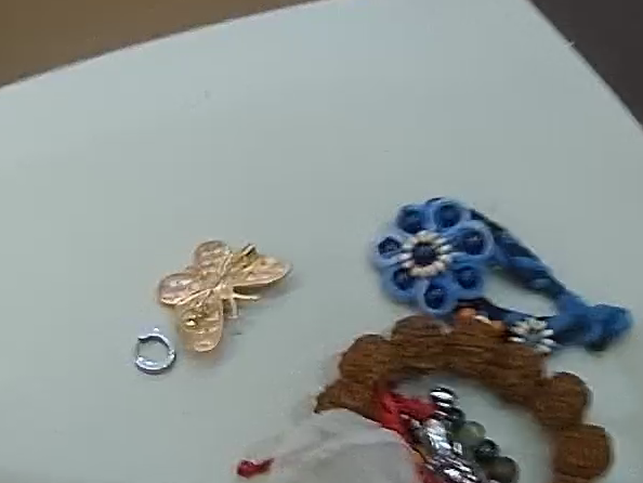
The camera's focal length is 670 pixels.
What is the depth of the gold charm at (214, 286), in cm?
21.3
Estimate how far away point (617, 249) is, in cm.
24.6
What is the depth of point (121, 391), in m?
0.187
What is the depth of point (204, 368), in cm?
19.6
